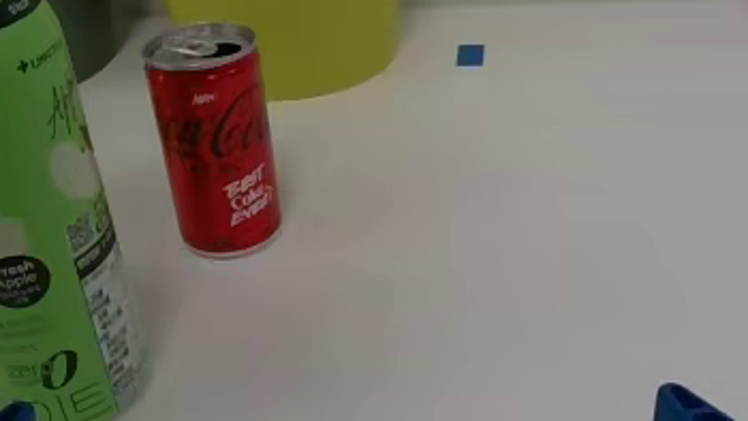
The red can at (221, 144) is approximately 5.0 cm in width.
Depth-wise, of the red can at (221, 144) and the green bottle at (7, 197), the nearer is the green bottle.
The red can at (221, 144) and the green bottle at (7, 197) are 12.7 cm apart.
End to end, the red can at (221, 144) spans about 11.0 cm.
